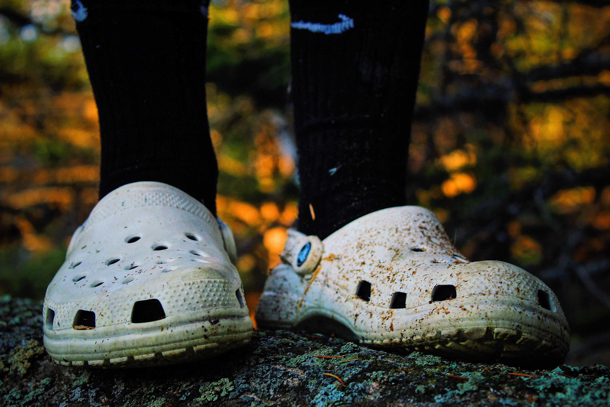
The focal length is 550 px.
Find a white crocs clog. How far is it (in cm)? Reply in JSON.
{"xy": [412, 294], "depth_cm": 37.7}
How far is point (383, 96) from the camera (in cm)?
47.2
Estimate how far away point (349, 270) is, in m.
0.427
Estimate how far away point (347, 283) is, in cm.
42.5
